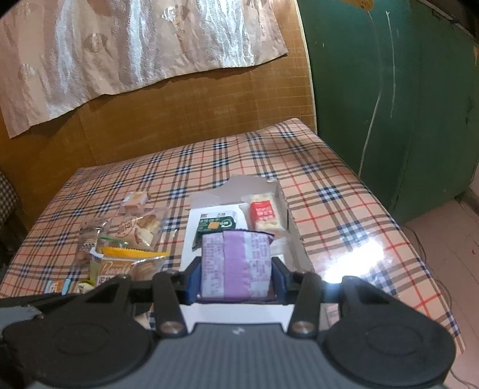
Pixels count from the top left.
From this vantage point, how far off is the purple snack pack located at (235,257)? About 13.1 cm from the camera.
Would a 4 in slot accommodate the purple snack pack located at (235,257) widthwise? yes
